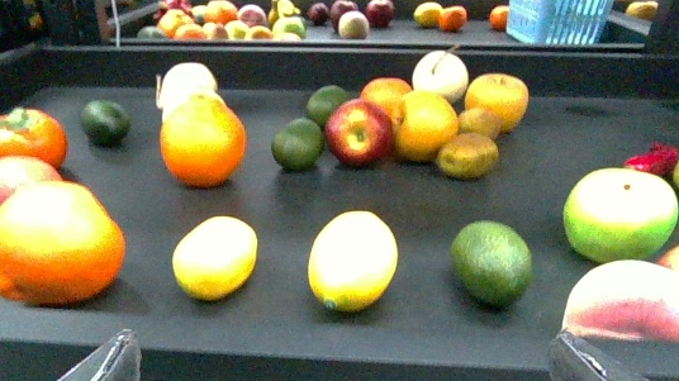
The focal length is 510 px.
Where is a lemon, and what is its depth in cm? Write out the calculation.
Position in the image: (352, 260)
Opposite edges: (308, 261), (398, 261)
Apparent span = 398 - 308 = 90 px
Real span ≈ 7.0 cm
Depth = focal length * real span / apparent span = 510 * 7.0 / 90 = 39.7 cm
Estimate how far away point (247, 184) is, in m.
0.604
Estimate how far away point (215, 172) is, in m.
0.583
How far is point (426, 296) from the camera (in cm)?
40.8
